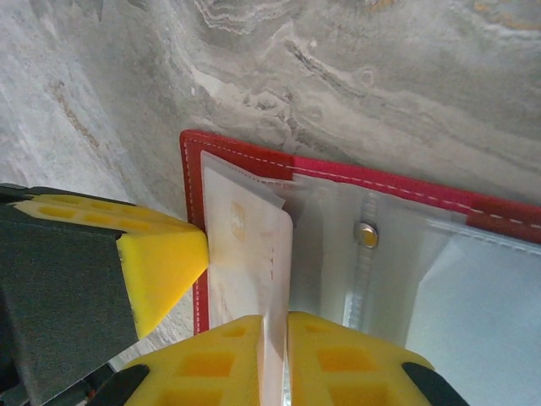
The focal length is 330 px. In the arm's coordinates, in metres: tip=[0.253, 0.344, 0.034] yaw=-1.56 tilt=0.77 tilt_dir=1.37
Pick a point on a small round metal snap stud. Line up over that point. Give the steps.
Small round metal snap stud: at (368, 235)
Spot straight below the gripper: (280, 324)
Gap right in the picture: about 0.019 m
Gap up in the picture: about 0.030 m
Picture right, in the arm's axes = (cos(yaw), sin(yaw)) = (cos(-1.56), sin(-1.56)) = (0.011, -1.000)
Picture up, in the arm's axes = (-sin(yaw), cos(yaw)) = (1.000, 0.011)
Move = gap right * picture right + gap up * picture up = 0.019 * (0.011, -1.000) + 0.030 * (1.000, 0.011) = (0.030, -0.019) m
Goal = tip + move = (0.253, 0.344) + (0.030, -0.019) = (0.283, 0.325) m
Distance to move = sqrt(0.030^2 + (-0.019)^2) = 0.036 m
Lined up to begin with (within 0.02 m)? 0.036 >= 0.02, so no
